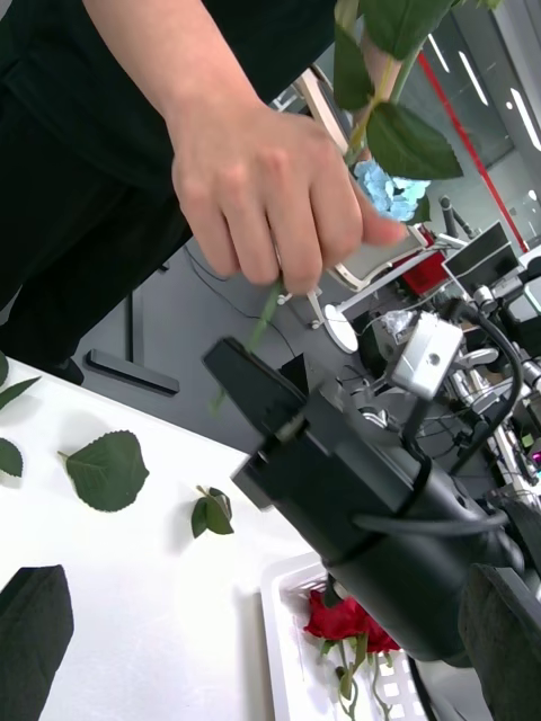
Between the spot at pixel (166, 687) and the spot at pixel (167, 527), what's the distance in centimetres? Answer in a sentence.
A straight line from the spot at pixel (166, 687) to the spot at pixel (167, 527) would be 16.0cm long.
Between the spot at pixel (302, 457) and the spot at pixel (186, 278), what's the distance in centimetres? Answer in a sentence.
A straight line from the spot at pixel (302, 457) to the spot at pixel (186, 278) would be 228.1cm long.
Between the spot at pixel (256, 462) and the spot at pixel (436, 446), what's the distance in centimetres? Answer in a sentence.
A straight line from the spot at pixel (256, 462) to the spot at pixel (436, 446) would be 396.7cm long.
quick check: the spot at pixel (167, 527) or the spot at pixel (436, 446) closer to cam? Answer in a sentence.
Comparing the spot at pixel (167, 527) and the spot at pixel (436, 446), the smaller distance from the camera belongs to the spot at pixel (167, 527).
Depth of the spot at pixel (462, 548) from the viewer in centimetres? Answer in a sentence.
Along the camera's viewing axis, the spot at pixel (462, 548) is 20.6cm out.
